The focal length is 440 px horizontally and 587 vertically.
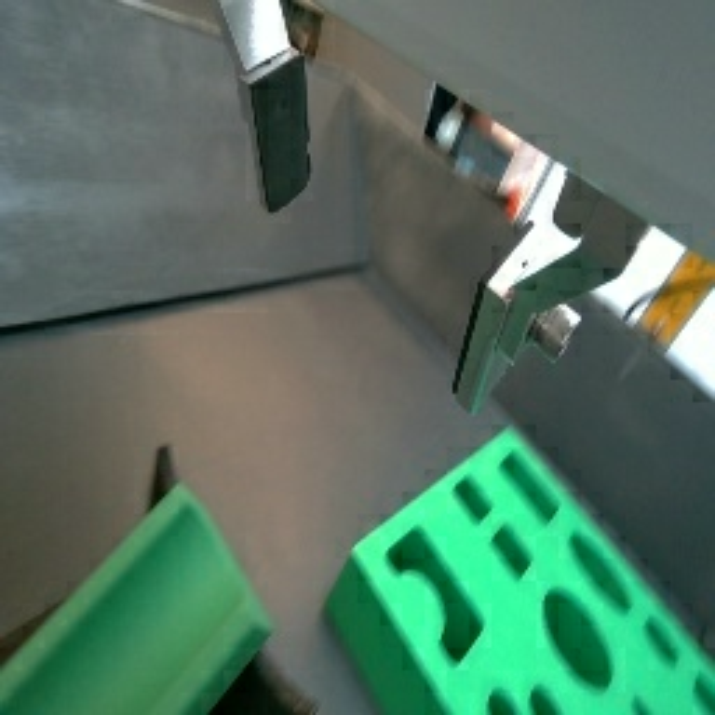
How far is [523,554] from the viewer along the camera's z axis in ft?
1.078

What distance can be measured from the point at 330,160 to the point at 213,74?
176 millimetres

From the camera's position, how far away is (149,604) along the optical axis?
18.4 centimetres

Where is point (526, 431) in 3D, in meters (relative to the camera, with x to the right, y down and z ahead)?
(0.217, 0.068, 0.534)

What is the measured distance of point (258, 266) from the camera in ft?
1.579

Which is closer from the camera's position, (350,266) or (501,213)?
(501,213)

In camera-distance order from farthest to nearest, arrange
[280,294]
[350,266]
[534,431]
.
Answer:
[350,266]
[534,431]
[280,294]

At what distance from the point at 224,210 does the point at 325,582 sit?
30.0 cm

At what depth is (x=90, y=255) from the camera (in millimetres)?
352

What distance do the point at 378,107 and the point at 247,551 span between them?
50.1 cm

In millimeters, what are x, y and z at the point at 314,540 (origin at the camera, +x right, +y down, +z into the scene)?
(-26, 100, 318)

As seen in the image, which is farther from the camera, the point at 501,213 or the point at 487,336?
the point at 501,213

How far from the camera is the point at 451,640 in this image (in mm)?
287

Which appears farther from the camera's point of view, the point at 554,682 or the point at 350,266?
the point at 350,266

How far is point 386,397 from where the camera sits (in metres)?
0.462

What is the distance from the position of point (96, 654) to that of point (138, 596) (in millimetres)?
23

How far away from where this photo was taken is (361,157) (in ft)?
2.073

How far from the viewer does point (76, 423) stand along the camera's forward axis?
0.294 meters

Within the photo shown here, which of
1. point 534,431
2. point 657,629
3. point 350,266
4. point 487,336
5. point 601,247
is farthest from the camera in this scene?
point 350,266

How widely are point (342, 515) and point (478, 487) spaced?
111 millimetres

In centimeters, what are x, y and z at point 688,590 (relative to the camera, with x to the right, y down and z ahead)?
(34.9, 18.0, 44.5)

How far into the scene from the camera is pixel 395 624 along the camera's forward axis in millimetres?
246

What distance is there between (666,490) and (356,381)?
337 millimetres
